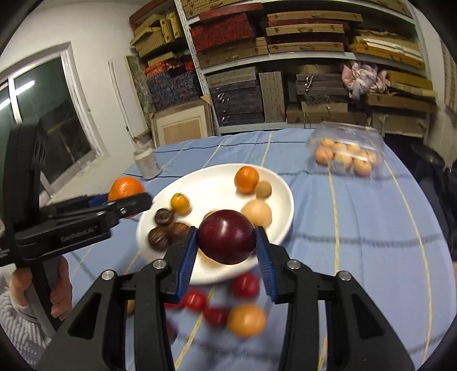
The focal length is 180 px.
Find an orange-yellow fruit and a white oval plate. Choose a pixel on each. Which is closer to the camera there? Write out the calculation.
Orange-yellow fruit: pixel (246, 178), depth ≈ 30.1 cm
White oval plate: pixel (210, 188), depth ≈ 36.2 cm
Depths: 30.1 < 36.2
Answer: orange-yellow fruit
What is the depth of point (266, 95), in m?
1.142
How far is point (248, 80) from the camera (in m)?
1.102
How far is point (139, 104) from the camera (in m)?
1.386
